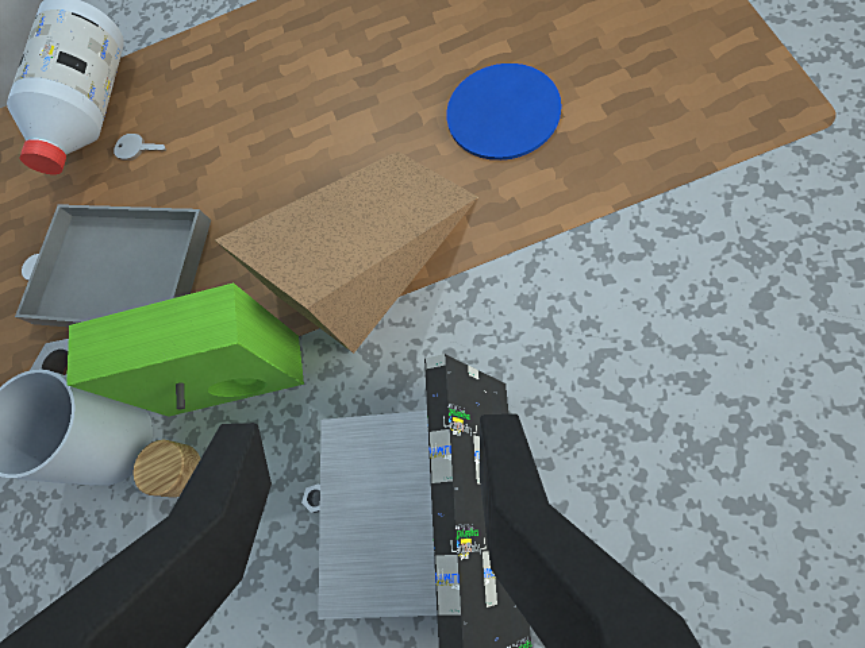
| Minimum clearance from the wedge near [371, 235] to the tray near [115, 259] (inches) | 2.8 |
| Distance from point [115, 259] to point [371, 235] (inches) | 9.2 |
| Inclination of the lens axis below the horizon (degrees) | 68 |
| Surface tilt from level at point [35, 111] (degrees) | 39 |
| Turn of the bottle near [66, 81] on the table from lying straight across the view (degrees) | 88 |
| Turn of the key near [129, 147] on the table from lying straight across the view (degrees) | 10 |
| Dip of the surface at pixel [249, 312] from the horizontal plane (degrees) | 90 |
